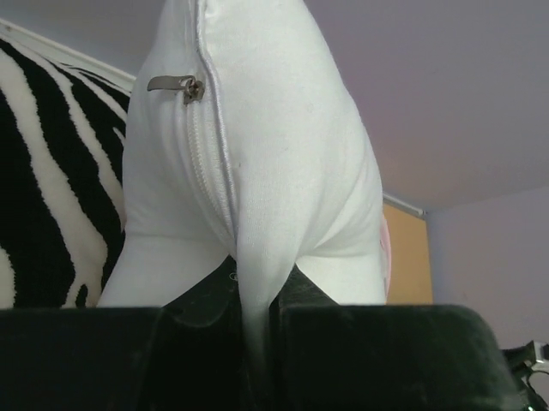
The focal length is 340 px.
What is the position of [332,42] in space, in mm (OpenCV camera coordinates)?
(77, -233, 462)

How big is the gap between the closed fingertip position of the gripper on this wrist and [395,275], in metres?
0.79

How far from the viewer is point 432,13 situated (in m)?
0.41

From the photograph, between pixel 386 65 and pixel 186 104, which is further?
pixel 386 65

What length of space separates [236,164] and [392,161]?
0.72 m

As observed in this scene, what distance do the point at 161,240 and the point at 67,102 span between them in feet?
0.90

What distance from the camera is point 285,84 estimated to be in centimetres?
11.2

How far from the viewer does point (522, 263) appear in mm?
806

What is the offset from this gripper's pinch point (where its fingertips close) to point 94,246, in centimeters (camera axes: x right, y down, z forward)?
(-18.3, 2.1, 19.7)

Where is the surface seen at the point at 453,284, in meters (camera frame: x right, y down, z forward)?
(0.489, 0.206, 0.923)

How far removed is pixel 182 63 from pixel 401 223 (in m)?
0.92

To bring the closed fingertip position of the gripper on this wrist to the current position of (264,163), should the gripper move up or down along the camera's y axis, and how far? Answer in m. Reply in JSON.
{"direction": "up", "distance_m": 0.030}

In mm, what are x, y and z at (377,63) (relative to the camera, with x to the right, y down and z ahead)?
(149, -218, 495)

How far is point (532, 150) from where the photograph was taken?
67.9 cm

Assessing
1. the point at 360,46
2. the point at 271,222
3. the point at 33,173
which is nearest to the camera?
the point at 271,222

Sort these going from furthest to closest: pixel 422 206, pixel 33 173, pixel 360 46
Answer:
pixel 422 206
pixel 360 46
pixel 33 173

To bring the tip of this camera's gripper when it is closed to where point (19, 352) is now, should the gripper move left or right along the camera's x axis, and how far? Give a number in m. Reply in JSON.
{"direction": "left", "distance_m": 0.019}

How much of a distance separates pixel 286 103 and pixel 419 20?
41.3 cm

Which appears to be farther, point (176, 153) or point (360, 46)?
point (360, 46)

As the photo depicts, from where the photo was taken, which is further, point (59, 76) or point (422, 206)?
point (422, 206)

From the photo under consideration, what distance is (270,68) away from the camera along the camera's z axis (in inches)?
4.39

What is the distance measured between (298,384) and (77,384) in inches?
0.78

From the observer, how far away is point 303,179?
0.351ft

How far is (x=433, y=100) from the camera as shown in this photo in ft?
1.85

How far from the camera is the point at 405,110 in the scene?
59.3cm

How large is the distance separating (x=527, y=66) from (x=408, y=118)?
18.4cm

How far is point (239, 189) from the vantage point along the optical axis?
0.333 ft
